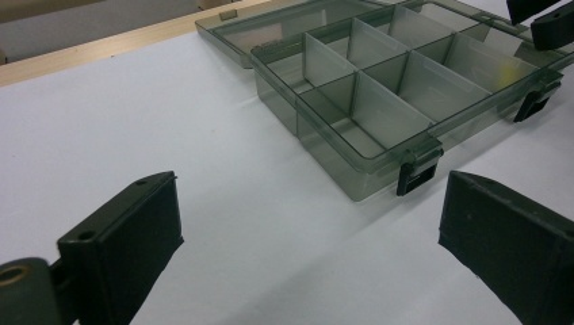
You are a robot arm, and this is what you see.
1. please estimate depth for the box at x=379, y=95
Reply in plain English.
The image puts the box at x=379, y=95 at a depth of 7.4 inches.
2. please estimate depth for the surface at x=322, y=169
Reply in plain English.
The image puts the surface at x=322, y=169 at a depth of 7.7 inches.
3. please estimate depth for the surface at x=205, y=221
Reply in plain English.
The image puts the surface at x=205, y=221 at a depth of 6.8 inches.
